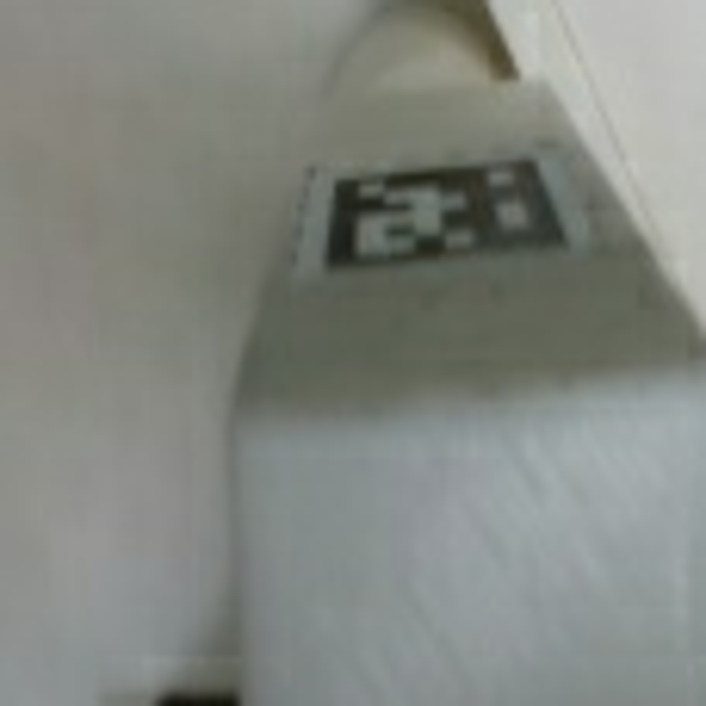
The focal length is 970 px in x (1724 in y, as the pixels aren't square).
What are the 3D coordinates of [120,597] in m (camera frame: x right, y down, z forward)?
(-0.038, 0.023, 0.166)

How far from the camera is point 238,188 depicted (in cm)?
15.2

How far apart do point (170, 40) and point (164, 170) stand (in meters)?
0.011

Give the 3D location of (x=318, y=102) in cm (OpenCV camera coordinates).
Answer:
(-0.5, -2.2, 14.9)

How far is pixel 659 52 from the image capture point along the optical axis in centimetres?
12.1

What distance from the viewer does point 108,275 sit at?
0.155 metres

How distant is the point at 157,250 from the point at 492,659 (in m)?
0.102

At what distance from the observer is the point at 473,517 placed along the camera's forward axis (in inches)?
2.40

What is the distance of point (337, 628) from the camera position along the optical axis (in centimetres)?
6.2

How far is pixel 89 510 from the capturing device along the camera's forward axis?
16.3 centimetres

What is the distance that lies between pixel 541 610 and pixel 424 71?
0.082m

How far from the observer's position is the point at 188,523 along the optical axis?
0.163m

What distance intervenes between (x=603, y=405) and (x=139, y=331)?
0.356 ft

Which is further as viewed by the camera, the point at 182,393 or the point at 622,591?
the point at 182,393

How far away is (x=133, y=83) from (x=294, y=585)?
9.7 centimetres

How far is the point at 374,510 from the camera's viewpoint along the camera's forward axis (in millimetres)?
61

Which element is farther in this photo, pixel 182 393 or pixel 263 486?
pixel 182 393

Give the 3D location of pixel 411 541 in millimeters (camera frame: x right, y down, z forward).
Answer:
(4, 7, 61)

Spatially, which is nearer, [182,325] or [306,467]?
[306,467]

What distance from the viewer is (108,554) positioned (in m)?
0.164
